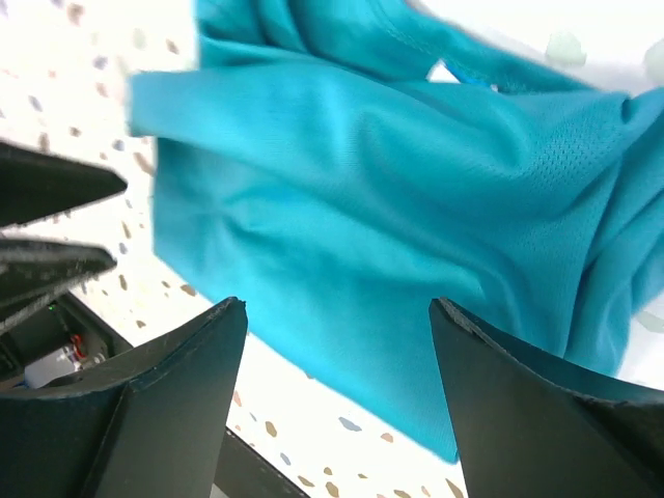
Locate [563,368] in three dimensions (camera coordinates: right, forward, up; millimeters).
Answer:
(44, 80, -22)

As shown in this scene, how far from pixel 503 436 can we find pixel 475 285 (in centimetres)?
7.5

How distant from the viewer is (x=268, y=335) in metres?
0.217

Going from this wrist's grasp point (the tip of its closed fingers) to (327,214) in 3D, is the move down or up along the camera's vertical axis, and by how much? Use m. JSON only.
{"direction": "up", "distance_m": 0.037}

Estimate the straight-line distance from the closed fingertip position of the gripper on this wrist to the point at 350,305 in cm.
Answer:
3.7

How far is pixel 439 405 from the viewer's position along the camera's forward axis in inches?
6.80

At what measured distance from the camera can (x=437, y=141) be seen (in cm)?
12.4

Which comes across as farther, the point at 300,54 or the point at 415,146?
the point at 300,54

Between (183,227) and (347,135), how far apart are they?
14.7 cm

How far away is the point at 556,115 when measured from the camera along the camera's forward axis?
0.362 ft

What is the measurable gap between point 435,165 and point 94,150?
0.314m

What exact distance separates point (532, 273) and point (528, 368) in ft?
0.203

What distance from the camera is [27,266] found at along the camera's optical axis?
15.4 centimetres

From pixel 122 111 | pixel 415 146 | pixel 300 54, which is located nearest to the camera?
pixel 415 146

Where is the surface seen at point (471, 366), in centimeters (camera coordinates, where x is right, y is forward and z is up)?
(3.3, 10.3, -2.8)

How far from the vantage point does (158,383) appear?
0.078 meters

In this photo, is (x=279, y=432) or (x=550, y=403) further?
(x=279, y=432)

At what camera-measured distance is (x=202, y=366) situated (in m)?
0.102

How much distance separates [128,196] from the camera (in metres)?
0.330

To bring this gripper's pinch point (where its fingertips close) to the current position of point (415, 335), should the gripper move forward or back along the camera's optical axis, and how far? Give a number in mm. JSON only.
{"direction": "forward", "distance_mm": 23}

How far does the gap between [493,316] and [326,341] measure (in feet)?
0.254

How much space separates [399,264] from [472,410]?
0.254ft

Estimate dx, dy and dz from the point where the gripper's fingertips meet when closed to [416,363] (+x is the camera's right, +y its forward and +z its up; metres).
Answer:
(0.034, 0.024, -0.028)

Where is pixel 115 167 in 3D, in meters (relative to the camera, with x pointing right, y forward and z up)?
(-0.180, 0.324, 0.070)

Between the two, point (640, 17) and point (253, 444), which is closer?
point (640, 17)

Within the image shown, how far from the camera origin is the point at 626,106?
10.5 centimetres

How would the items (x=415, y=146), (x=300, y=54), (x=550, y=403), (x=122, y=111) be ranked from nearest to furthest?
1. (x=550, y=403)
2. (x=415, y=146)
3. (x=300, y=54)
4. (x=122, y=111)
